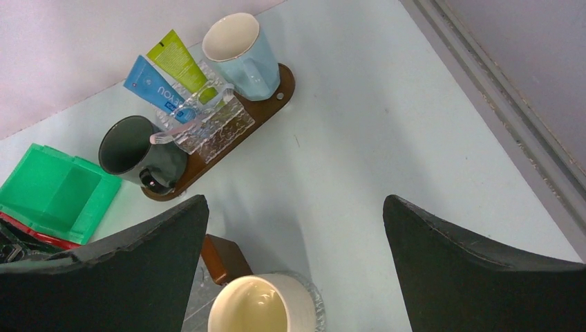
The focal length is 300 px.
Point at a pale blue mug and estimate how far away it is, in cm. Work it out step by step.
Position in the image: (235, 45)
Edges: (222, 19), (260, 99)
Apparent span = √((260 - 222)² + (99 - 19)²) = 89 px
True span ≈ 11.9 cm
Depth = focal length × true span / apparent span = 300 × 11.9 / 89 = 40.1 cm
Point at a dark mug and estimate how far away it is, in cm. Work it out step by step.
Position in the image: (149, 164)
Edges: (132, 181), (156, 126)
Apparent span = √((156 - 132)² + (181 - 126)²) = 60 px
True span ≈ 8.1 cm
Depth = focal length × true span / apparent span = 300 × 8.1 / 60 = 40.5 cm
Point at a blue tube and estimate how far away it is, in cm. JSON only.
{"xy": [145, 82], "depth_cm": 36.7}
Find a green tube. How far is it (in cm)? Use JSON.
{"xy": [169, 54], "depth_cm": 37.0}
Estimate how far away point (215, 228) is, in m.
0.44
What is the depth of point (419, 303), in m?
0.11
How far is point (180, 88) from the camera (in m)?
0.41
